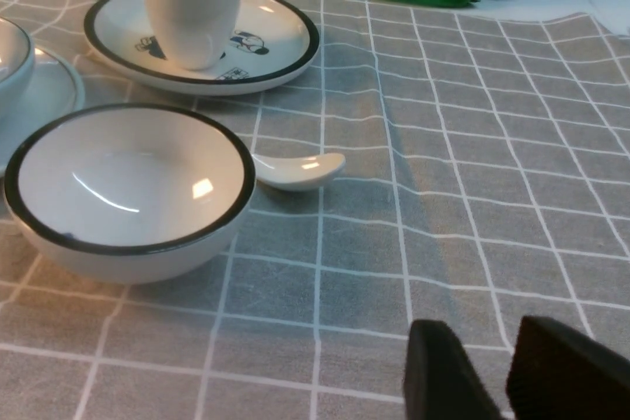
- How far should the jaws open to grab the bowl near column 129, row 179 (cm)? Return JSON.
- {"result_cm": 10.8}
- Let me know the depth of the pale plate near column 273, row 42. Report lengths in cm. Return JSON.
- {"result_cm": 46.3}
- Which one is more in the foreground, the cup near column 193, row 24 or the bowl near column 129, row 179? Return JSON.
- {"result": "bowl"}
